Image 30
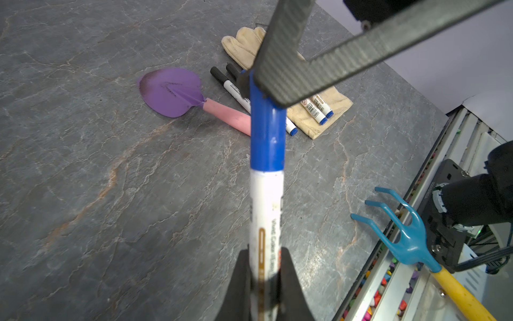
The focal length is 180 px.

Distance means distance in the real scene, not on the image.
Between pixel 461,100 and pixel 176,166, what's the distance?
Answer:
Roughly 26.0 inches.
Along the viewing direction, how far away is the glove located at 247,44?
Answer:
Roughly 13.5 inches.
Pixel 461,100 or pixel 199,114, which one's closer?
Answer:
Pixel 199,114.
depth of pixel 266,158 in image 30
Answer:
Roughly 2.5 inches.
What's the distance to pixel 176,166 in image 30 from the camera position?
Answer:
Roughly 8.9 inches.
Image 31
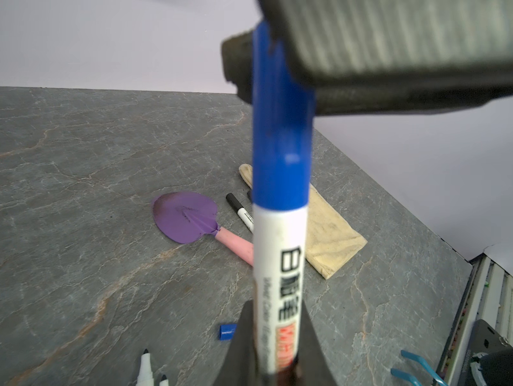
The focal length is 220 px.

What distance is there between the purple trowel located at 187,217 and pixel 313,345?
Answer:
Roughly 9.8 inches.
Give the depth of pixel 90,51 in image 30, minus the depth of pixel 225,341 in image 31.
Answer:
1.4 inches.
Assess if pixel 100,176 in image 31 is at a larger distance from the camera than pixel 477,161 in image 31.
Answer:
No.
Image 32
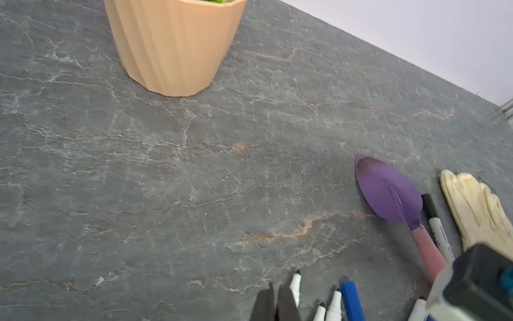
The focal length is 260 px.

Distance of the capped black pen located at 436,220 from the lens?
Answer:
Roughly 13.6 inches.
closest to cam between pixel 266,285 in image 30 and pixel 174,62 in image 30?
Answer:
Pixel 266,285 in image 30.
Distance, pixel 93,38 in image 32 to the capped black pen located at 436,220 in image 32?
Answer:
Roughly 18.9 inches.
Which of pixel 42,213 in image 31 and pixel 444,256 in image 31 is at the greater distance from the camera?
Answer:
Pixel 444,256 in image 31.
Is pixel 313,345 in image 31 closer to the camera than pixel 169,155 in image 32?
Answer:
Yes.
